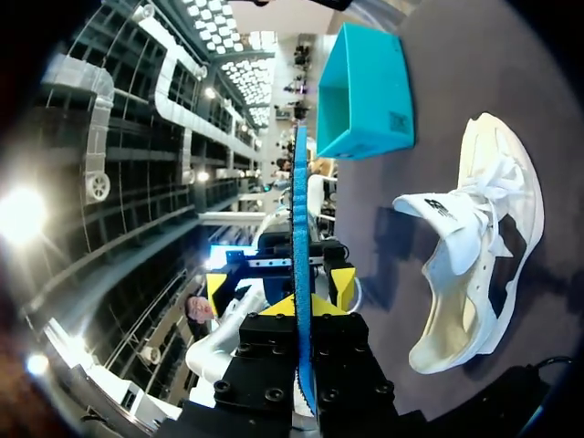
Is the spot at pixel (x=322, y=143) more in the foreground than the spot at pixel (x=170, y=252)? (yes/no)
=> Yes.
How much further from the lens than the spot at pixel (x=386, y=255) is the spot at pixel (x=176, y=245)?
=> 4.83 metres.
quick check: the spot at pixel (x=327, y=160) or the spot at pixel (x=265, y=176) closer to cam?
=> The spot at pixel (x=327, y=160).
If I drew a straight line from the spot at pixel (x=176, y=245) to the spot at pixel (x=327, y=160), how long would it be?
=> 5.56 metres.
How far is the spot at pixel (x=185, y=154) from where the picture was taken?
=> 5.29 metres.
